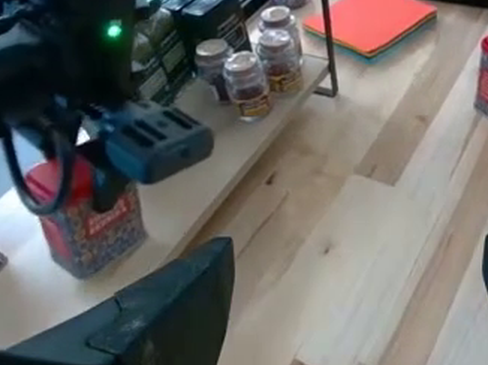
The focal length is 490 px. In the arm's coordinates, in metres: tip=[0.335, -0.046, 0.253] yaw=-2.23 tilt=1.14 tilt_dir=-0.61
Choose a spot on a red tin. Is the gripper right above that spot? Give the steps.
Red tin: at (93, 217)
Going straight down, the gripper lands: below the image
Error right in the image: about -0.187 m
Error up in the image: about 0.163 m
Image right, in the arm's axes = (cos(yaw), sin(yaw)) = (cos(-2.23), sin(-2.23)) = (-0.612, -0.790)
Image up, in the arm's axes = (-sin(yaw), cos(yaw)) = (0.790, -0.612)
Move = error right * image right + error up * image up = -0.187 * (-0.612, -0.790) + 0.163 * (0.790, -0.612) = (0.243, 0.048) m
New position = tip + move = (0.335, -0.046) + (0.243, 0.048) = (0.578, 0.002) m
Length of the move = sqrt(0.243^2 + 0.048^2) = 0.248 m
Lined up (within 0.02 m)? 0.248 >= 0.02, so no
